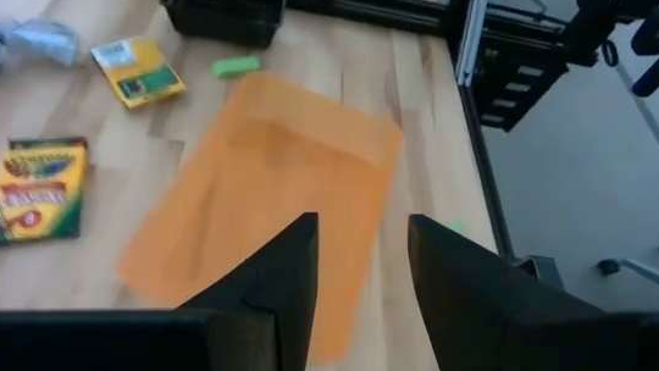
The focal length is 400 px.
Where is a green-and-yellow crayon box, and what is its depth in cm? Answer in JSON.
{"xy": [36, 200], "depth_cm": 36.0}
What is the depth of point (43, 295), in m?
0.328
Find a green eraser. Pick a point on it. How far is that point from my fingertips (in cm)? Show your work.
Where the fingertips would meet: at (364, 229), depth ≈ 11.0 cm
Green eraser: at (231, 66), depth ≈ 50.9 cm
Ahead = object depth − fingertip depth = 50.9 − 11.0 = 39.9 cm
Right of the fingertips ≈ -13.5 cm
Down from the fingertips ≈ -14.0 cm
Distance = √(ahead² + right² + down²) = √(39.9² + (-13.5)² + (-14.0)²) = 44.4 cm
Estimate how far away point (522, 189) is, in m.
1.557
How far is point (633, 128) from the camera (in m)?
1.945
